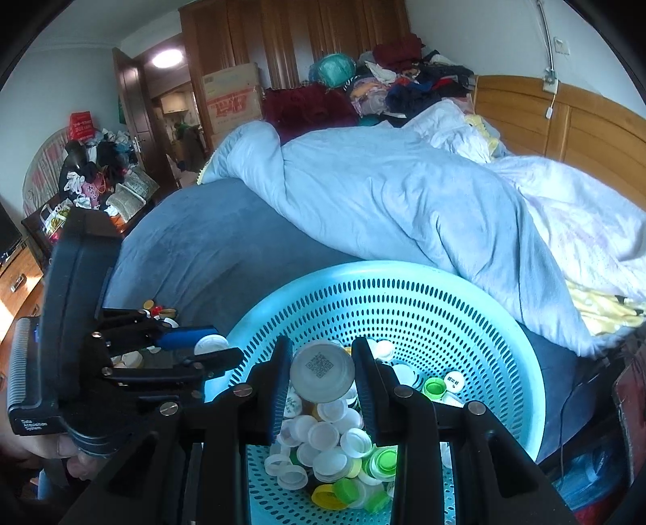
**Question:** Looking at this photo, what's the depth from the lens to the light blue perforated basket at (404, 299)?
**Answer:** About 0.332 m

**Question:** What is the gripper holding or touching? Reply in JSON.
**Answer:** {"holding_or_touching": "round white cap"}

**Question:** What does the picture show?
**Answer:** A black gripper reaches over a light blue perforated basket of plastic caps on a bed in a cluttered bedroom, with rumpled bedding and piled clothes behind.

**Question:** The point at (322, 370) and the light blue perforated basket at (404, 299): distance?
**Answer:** About 0.251 m

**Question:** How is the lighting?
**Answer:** Fairly bright indoor light, darker at the edges

